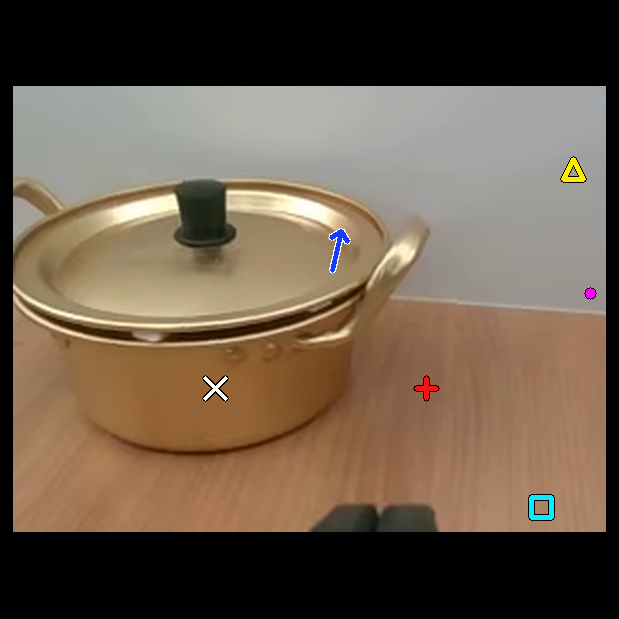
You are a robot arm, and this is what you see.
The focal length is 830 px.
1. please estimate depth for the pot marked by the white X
Approximately 35.2 centimetres.
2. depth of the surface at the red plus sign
Approximately 41.9 centimetres.
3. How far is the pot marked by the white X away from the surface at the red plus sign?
Approximately 11.8 centimetres.
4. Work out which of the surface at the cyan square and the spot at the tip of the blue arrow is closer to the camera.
The surface at the cyan square.
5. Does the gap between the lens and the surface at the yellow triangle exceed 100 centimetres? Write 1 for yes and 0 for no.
0
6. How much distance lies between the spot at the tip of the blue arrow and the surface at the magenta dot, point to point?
Approximately 16.3 centimetres.
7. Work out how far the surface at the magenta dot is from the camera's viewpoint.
Approximately 47.9 centimetres.
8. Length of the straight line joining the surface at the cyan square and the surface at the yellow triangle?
Approximately 20.3 centimetres.
